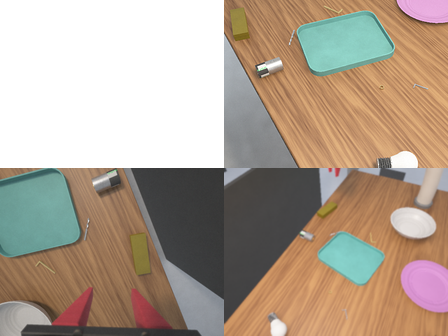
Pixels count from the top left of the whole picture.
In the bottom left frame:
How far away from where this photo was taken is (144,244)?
12.84 inches

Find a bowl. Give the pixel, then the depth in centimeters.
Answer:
(20, 316), 39.6 centimeters

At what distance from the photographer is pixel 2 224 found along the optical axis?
0.329 metres

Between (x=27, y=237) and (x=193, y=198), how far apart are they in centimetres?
59.6

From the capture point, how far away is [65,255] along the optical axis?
354mm

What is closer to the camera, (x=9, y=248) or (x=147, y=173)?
(x=9, y=248)

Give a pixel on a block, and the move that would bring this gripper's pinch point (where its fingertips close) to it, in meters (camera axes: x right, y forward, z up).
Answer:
(140,253), offset (0.074, 0.211, 0.035)

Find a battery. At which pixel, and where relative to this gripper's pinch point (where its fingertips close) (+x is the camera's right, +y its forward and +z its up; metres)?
[106, 180], offset (-0.012, 0.159, 0.196)

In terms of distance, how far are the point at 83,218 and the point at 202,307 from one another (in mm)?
1649

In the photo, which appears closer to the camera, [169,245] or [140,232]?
[140,232]

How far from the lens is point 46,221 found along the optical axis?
0.328m

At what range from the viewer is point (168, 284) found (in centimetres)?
37.8

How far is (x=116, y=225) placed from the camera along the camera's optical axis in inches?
13.20

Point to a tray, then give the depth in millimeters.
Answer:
[36, 212], 323 millimeters

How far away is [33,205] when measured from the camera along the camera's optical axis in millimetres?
318

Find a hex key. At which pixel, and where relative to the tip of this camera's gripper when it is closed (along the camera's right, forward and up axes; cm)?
(45,265), offset (-18.8, 23.5, 0.0)

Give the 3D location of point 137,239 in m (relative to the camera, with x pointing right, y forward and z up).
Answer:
(0.065, 0.323, 0.031)

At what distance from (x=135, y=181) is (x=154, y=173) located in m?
0.402

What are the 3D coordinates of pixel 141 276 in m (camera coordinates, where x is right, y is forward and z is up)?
(0.087, 0.371, -0.071)

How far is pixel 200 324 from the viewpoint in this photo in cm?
144.2

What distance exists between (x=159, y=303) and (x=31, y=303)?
1.220ft
